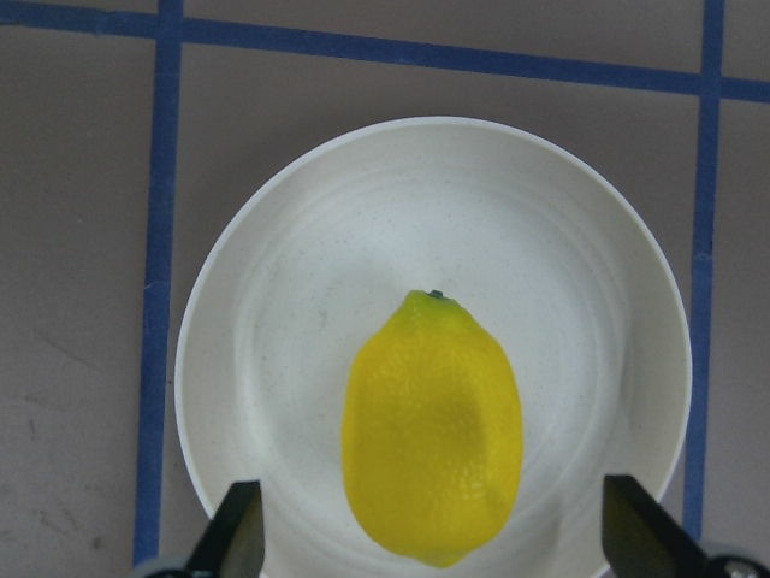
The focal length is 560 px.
Input: Relative move from jaws to the flat off-white plate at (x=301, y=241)? In millimetres, please. Return JSON. Count right and down and forward as positive.
Output: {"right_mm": -46, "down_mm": -69, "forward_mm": 66}
Input: What's the forward offset of the lemon from the fingertips along the tool axis? In millimetres, please. Return JSON.
Output: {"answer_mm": 12}
Input: The lemon relative to the end effector axis, up/down, as seen from the wrist camera? In millimetres, please. Return JSON. Use signs: + is down.
Output: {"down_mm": -12}
Input: Work out how far left or right the lemon is from the claw. In millimetres, please. Return JSON. Positive means right.
Output: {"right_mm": 2}
